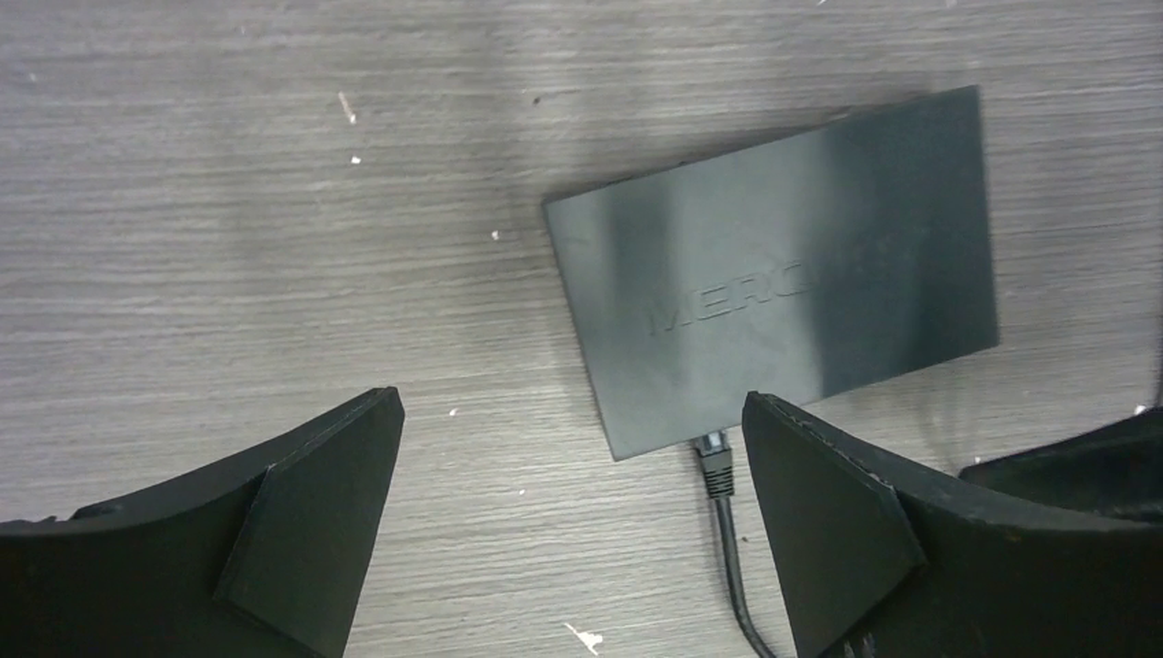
At its longest, the switch measures roughly one hundred fifty-six millimetres.
The real width of the switch is roughly ninety-seven millimetres.
Judging by eye, the plug is two hundred thirty-eight millimetres from the camera.
